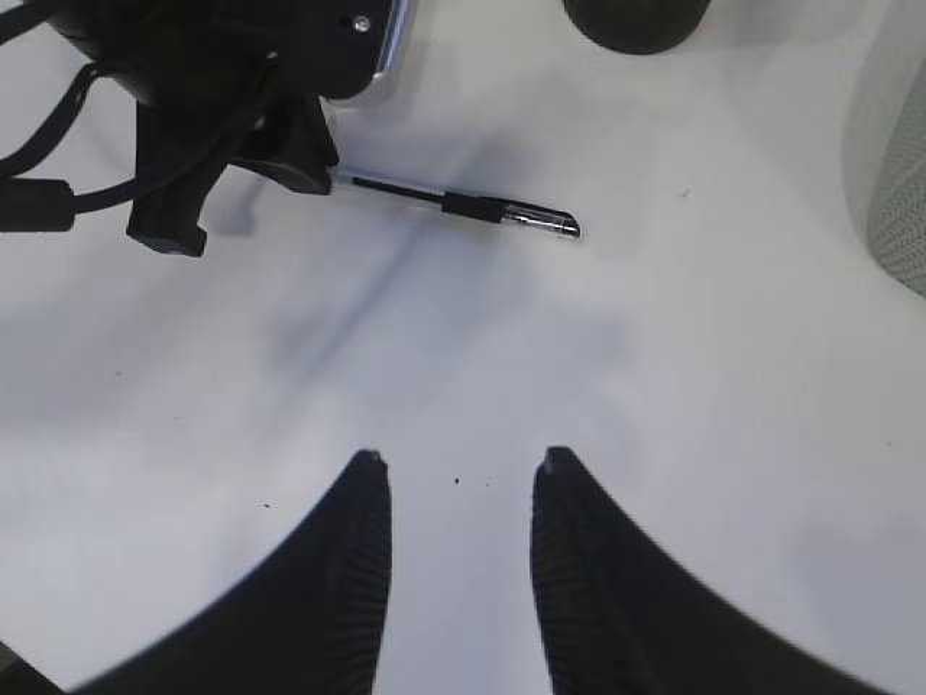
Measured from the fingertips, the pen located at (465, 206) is 23.9 centimetres away.
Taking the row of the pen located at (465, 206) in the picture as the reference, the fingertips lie below it.
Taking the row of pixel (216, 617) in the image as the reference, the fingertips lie above it.
